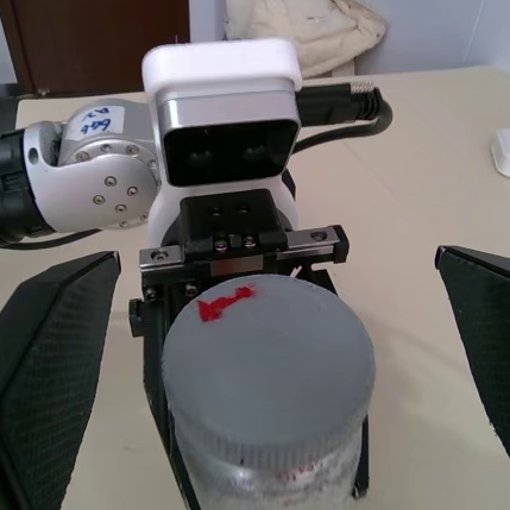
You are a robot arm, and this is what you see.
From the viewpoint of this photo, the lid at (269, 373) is 10 cm away.
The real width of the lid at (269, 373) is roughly 5 cm.
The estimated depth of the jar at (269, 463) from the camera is 9 cm.
